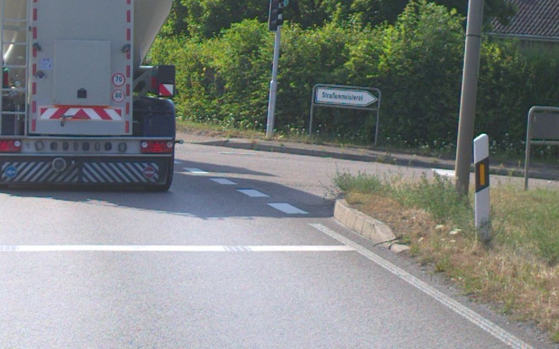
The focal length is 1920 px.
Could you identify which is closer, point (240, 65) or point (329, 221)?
point (329, 221)

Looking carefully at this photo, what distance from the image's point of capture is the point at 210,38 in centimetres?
5149

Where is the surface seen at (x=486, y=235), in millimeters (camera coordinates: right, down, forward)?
(1873, 543, 17501)

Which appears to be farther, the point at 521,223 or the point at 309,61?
the point at 309,61

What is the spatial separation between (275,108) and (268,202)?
22478 millimetres

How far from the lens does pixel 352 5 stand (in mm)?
49165

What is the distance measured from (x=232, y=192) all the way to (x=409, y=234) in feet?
24.7

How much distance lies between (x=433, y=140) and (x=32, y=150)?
2007 centimetres

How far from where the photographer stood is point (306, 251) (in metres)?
17.1

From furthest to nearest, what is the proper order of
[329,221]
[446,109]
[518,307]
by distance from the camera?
[446,109] → [329,221] → [518,307]

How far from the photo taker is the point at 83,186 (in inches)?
999

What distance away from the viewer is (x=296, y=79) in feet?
147

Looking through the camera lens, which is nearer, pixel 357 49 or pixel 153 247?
pixel 153 247

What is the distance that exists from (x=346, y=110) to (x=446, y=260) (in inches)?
1132

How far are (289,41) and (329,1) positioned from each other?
10.7 meters

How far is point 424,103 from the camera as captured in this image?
43.1 m

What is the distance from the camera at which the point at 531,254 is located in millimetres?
16168

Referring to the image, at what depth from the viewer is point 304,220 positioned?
20.4 meters

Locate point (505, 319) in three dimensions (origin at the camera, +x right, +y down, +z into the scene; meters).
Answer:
(1.46, 0.93, 12.57)

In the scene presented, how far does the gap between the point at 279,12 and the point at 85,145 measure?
29881mm

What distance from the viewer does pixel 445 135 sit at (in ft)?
141

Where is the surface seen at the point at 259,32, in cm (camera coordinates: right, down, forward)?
(-48, -347, 4712)

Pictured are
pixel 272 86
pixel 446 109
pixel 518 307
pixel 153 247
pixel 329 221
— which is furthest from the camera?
pixel 272 86
